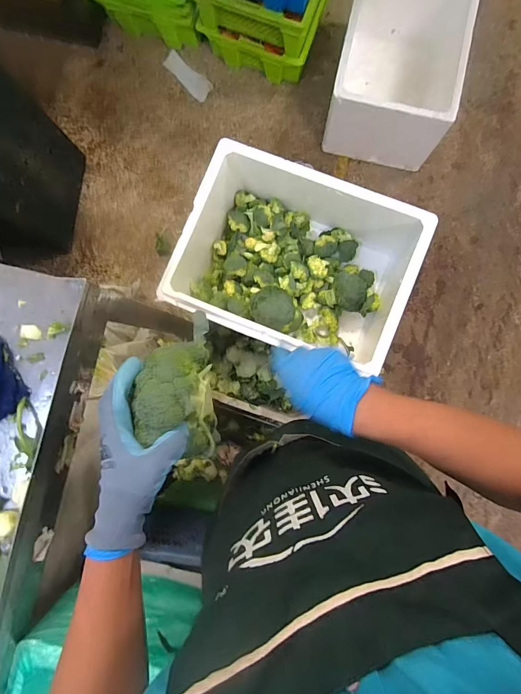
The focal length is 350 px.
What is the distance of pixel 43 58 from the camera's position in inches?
54.91

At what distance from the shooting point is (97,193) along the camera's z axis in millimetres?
1385

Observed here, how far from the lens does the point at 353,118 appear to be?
44.73 inches

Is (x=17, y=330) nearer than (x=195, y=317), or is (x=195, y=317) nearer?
(x=195, y=317)

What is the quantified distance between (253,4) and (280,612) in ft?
5.08

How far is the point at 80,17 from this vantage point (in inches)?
52.22

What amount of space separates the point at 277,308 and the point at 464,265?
88.1 cm

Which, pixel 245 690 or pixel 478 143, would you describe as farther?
pixel 478 143

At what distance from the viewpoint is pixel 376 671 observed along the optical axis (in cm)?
19.1

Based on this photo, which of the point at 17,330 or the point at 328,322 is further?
the point at 328,322

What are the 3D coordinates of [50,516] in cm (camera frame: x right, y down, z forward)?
(-31.9, 25.8, 56.7)

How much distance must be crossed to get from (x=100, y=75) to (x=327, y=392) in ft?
5.50

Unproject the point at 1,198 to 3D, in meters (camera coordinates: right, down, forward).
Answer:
(-0.734, -0.426, 1.033)

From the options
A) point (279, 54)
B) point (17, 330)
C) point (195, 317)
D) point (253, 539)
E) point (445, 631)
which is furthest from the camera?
point (279, 54)

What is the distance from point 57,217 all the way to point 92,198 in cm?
16.8

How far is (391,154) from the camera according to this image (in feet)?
4.06

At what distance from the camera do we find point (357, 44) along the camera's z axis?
1.26 meters

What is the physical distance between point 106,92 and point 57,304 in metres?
1.29

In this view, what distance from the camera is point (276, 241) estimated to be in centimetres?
98.9

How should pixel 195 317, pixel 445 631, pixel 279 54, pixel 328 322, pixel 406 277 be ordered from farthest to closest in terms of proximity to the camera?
pixel 279 54, pixel 328 322, pixel 406 277, pixel 195 317, pixel 445 631

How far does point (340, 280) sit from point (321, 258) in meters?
0.12

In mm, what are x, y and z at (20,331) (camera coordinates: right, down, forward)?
(-358, -24, 550)

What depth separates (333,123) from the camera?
1.18m
